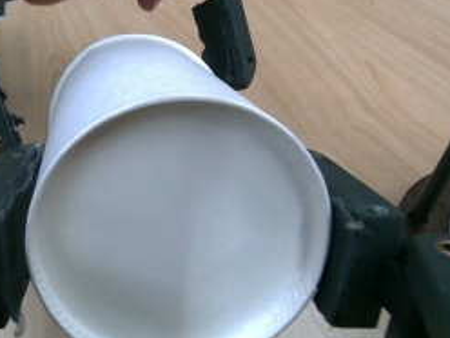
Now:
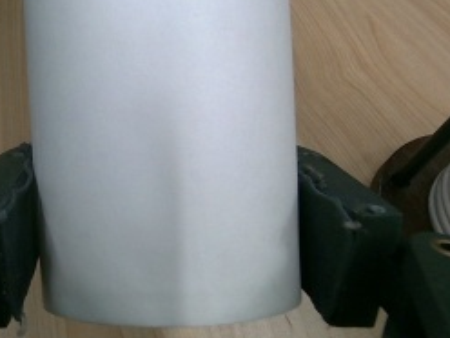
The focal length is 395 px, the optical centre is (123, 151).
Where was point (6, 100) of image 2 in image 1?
hidden
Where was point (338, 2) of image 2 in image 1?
[336, 53]
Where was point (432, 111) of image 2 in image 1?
[445, 145]
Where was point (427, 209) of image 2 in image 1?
hidden
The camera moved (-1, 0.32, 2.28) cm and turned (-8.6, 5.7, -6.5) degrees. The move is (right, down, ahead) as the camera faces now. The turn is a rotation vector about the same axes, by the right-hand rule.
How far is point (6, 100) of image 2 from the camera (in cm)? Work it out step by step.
In image 1: hidden, so can't triangulate
Depth by eye ≈ 23.8 cm
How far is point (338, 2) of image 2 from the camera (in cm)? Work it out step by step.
In image 1: (336, 53)
Lens distortion: small
Without the rotation = (336, 53) rotated by (8.6, -5.7, 6.5) degrees = (309, 17)
Disparity in x = 309 - 338 = -29 px
Pixels from centre = 309 - 123 = 186 px
Depth = (focal length · move right - pixels from centre · move ahead) / disparity = (395 · (-1) - 186 · 2.28) / (-29) = (-395 - 424.08) / (-29) = -819.08 / (-29) = 28.2 cm
